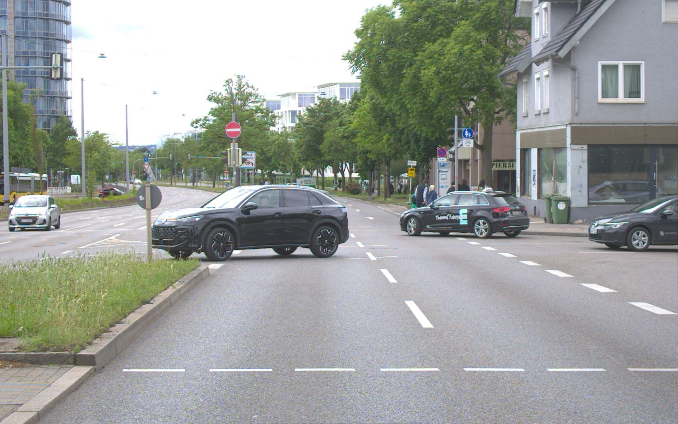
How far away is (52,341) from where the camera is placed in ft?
33.0

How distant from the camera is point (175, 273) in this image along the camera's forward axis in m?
17.2

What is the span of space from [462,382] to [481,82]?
4949 centimetres

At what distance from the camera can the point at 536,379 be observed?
9736mm

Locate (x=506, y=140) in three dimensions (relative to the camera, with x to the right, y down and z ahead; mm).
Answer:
(10433, -4086, 74458)

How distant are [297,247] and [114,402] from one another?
55.8ft

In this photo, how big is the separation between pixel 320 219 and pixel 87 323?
1493cm

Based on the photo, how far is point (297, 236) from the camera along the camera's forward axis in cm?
2548

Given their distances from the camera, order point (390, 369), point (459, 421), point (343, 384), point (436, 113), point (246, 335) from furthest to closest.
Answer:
1. point (436, 113)
2. point (246, 335)
3. point (390, 369)
4. point (343, 384)
5. point (459, 421)

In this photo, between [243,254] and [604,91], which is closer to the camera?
[243,254]

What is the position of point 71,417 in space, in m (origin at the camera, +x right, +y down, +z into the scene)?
(-1.76, 1.38, 8.04)

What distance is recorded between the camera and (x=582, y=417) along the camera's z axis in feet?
27.3

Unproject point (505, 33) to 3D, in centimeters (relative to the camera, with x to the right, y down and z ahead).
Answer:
(829, -853, 5951)

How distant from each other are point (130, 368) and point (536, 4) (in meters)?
43.3

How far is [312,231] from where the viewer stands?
84.3 ft

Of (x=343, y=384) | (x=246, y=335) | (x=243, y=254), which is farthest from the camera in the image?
(x=243, y=254)

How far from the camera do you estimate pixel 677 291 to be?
18207 mm

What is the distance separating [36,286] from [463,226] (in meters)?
24.4

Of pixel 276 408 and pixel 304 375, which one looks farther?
pixel 304 375

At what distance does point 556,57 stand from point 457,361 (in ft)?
114

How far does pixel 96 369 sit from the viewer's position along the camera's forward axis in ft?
32.1

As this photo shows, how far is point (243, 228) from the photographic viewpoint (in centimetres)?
2482

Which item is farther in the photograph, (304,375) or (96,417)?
(304,375)
